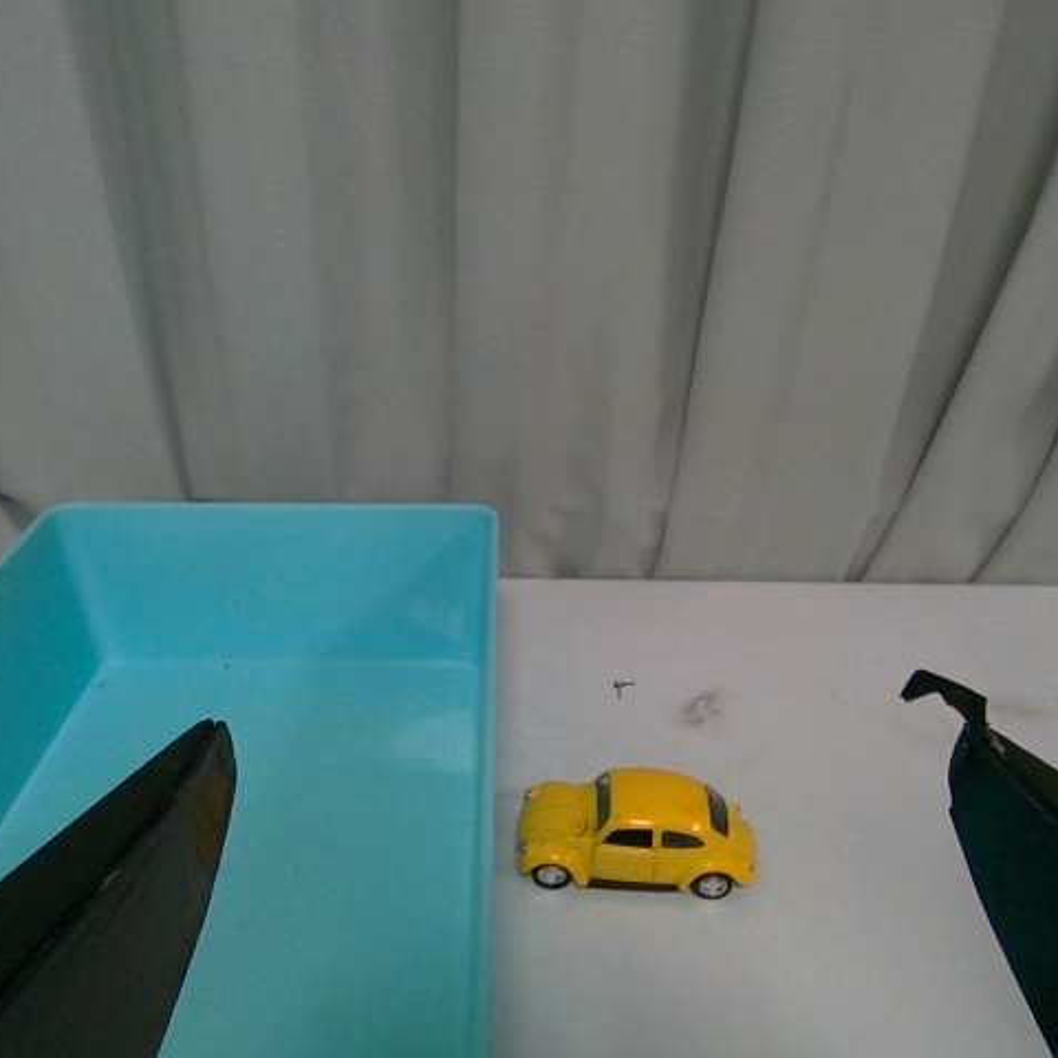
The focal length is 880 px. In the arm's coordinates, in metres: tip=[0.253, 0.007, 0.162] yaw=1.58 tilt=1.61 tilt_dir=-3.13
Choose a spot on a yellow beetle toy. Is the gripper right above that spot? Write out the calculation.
Yellow beetle toy: at (640, 832)
Where the gripper would land: below the image
Gap right in the image: about 0.056 m
Gap up in the image: about 0.187 m
Image right, in the arm's axes = (cos(yaw), sin(yaw)) = (cos(1.58), sin(1.58)) = (-0.009, 1.000)
Image up, in the arm's axes = (-sin(yaw), cos(yaw)) = (-1.000, -0.009)
Move = gap right * image right + gap up * image up = 0.056 * (-0.009, 1.000) + 0.187 * (-1.000, -0.009) = (-0.188, 0.054) m
Target = tip + move = (0.253, 0.007) + (-0.188, 0.054) = (0.065, 0.061) m
Distance to move = sqrt((-0.188)^2 + 0.054^2) = 0.196 m
Lined up (within 0.02 m)? 0.196 >= 0.02, so no
